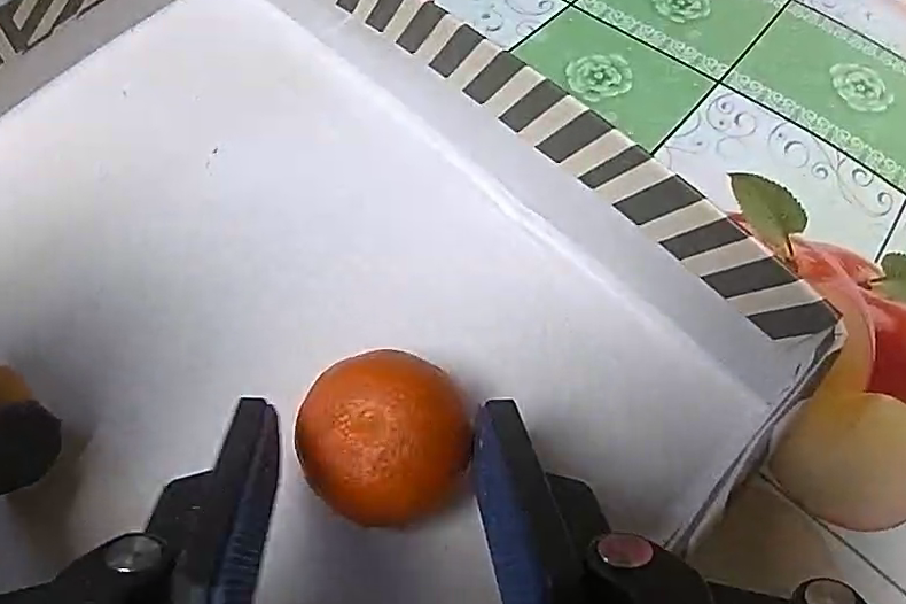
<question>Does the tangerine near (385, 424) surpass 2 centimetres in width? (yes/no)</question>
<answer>Yes.</answer>
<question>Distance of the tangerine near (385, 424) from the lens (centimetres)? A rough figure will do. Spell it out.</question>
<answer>Twelve centimetres.</answer>
